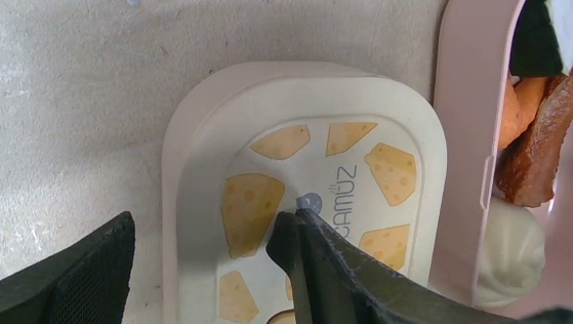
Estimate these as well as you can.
Is the cream cheese-print container at pixel <353, 114> further away from the camera than the lunch box at pixel <459, 98>?
Options: No | Yes
-> No
What depth would a depth sensor at the camera report for the bun at pixel <512, 241>?
Options: 14 cm | 22 cm
-> 22 cm
camera to the spot at <25, 33> distance pls
Options: 7 cm | 14 cm
-> 14 cm
